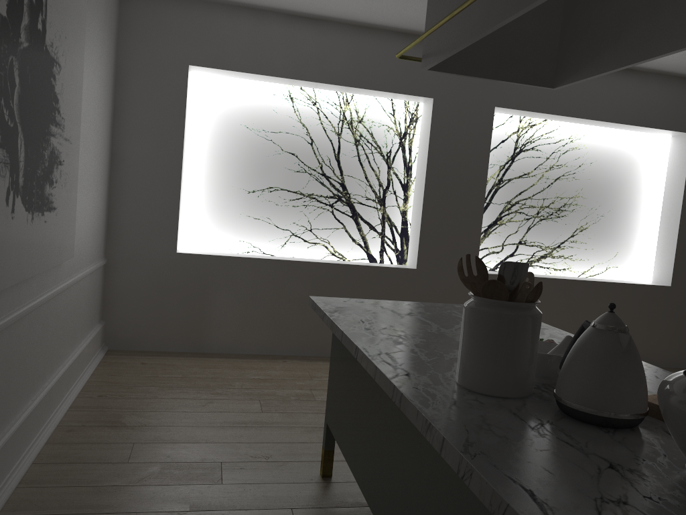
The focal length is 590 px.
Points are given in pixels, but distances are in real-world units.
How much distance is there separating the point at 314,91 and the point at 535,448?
12.9 feet

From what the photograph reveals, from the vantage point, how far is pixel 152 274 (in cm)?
405

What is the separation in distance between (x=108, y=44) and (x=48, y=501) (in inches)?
104

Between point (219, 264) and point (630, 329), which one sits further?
point (630, 329)

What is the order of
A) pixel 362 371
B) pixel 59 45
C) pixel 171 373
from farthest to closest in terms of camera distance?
pixel 171 373, pixel 59 45, pixel 362 371

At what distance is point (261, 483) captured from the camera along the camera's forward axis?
7.63 feet

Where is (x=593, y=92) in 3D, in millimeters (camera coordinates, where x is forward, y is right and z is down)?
(4622, 1947, -1280)

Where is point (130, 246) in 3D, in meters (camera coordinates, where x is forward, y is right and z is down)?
(4.00, -1.43, -0.07)

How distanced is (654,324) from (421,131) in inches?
100

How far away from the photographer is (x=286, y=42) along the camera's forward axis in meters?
4.08

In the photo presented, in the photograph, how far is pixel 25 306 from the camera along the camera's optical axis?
2.25 meters

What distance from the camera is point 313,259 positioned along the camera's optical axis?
4.49 metres

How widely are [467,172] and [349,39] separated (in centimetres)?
129

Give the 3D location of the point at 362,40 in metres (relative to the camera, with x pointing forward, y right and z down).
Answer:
(4.20, 0.13, -1.53)

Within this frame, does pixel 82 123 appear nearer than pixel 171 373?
Yes

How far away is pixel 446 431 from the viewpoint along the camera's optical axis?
3.46 ft

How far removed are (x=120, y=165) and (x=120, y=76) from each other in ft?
1.89

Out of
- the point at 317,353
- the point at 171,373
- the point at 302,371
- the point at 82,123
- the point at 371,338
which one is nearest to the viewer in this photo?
the point at 371,338

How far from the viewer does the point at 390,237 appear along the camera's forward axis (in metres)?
4.81

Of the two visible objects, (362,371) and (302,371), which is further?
(302,371)

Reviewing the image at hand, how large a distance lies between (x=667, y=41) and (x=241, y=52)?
323 centimetres

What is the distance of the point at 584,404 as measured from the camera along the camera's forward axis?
115 centimetres

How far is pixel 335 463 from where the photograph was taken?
8.42ft
